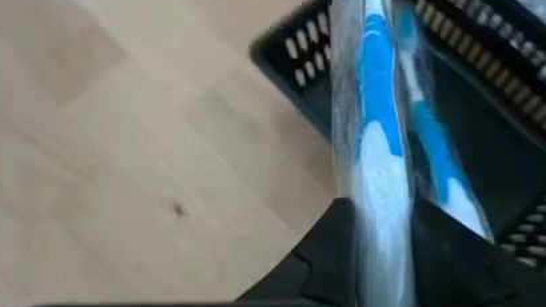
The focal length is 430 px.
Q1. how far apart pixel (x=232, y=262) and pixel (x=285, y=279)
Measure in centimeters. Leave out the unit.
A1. 15.8

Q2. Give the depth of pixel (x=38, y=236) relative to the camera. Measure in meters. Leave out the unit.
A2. 0.235

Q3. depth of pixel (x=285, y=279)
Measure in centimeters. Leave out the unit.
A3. 6.5

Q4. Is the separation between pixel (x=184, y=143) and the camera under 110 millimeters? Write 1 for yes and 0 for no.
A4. 0

